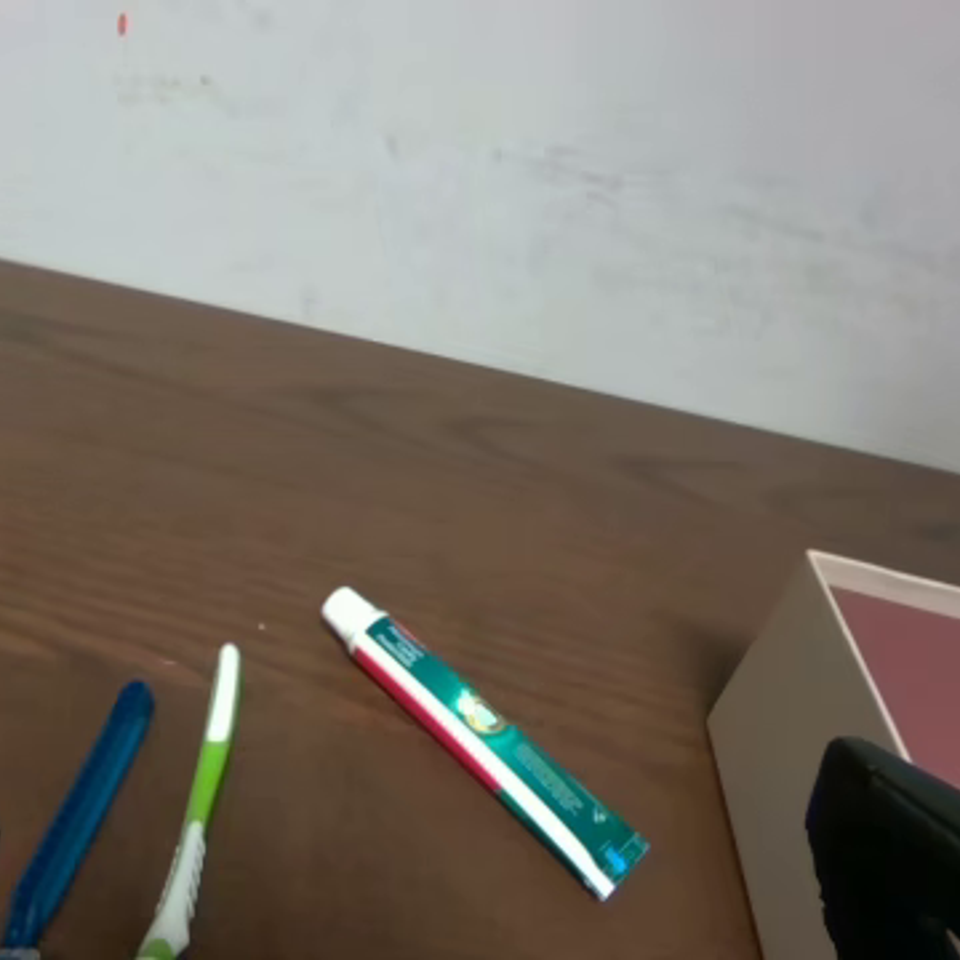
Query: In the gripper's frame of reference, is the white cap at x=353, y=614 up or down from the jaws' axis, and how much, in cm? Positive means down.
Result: 12.4
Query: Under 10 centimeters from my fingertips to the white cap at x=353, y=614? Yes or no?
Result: No
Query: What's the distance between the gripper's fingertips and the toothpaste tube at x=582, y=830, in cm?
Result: 21.8
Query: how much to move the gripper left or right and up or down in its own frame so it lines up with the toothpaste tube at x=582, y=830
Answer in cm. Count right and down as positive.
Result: (6.7, 15.7)
